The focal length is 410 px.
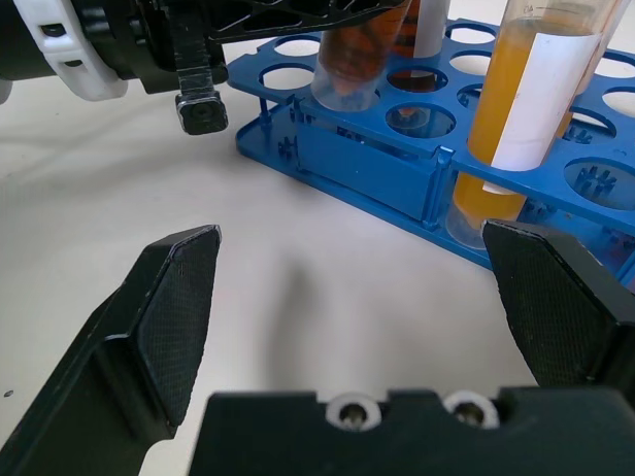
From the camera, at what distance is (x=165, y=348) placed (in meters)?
0.070

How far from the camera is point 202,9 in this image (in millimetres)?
113

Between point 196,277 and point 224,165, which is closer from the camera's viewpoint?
point 196,277

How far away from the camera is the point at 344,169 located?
18.9 cm

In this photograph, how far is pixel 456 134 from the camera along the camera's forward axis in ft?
0.538

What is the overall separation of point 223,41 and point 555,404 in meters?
0.121

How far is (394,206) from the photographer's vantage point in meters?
0.184

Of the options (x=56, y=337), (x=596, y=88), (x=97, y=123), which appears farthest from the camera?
(x=97, y=123)

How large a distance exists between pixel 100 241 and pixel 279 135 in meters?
0.106

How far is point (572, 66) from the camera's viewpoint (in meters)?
0.118

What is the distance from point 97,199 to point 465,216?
6.84 inches

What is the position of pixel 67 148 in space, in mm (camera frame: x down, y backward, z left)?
(-51, -228, 142)

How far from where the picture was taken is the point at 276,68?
207mm

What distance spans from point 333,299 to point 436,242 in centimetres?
5.5

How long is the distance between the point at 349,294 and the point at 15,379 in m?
0.123

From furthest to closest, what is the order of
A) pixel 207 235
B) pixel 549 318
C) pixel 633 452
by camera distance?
pixel 207 235
pixel 549 318
pixel 633 452

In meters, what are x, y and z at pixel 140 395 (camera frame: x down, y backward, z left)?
(0.025, -0.065, 0.029)

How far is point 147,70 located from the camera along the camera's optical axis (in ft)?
0.406

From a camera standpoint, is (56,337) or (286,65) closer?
(56,337)

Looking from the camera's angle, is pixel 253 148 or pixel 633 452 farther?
pixel 253 148

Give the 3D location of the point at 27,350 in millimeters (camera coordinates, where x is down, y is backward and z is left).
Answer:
(41, -145, 105)

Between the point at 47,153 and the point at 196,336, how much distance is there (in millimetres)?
202

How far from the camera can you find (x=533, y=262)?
0.269 ft
